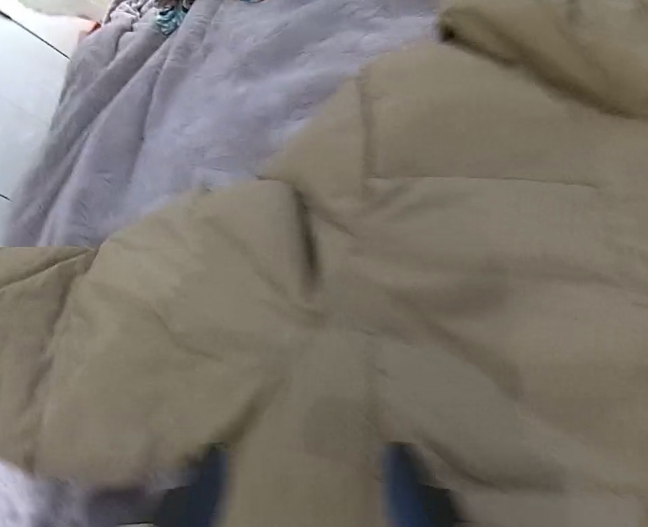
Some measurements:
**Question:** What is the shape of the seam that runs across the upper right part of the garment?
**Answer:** It is a nearly straight line.

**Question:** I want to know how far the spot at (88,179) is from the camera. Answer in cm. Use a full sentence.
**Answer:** The spot at (88,179) is at a depth of 44.2 cm.

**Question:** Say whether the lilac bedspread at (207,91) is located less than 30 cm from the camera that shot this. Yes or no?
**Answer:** No.

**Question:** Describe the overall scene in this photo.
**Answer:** A tan padded jacket lies spread out on a soft, pale purple-grey fabric. A bit of white surface with dark lines shows at the upper left, and two dark, blurry gripper tips reach in from the bottom edge.

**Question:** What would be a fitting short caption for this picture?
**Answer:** Gripper over a tan padded jacket

